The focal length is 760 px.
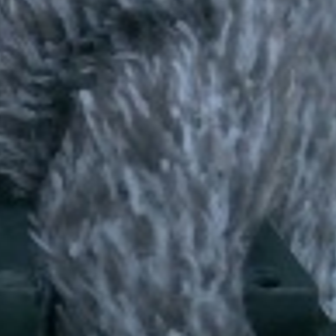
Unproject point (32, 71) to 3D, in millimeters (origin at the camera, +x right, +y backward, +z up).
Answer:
(-15, -81, 11)

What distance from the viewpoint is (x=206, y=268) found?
0.075 meters

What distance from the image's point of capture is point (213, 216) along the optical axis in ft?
0.250

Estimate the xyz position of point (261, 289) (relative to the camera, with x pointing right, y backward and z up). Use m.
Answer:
(0.009, -0.079, -0.012)

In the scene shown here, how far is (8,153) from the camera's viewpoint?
0.085 meters

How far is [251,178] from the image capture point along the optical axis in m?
0.080

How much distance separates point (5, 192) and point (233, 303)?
31 millimetres

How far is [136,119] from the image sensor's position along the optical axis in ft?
0.253

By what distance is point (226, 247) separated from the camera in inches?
3.01

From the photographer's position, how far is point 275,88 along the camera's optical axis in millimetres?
82

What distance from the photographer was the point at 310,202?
4.04 inches

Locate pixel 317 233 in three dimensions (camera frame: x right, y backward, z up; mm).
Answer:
(19, -106, -9)

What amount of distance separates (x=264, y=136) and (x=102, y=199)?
0.018 metres

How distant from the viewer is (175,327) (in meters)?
0.072
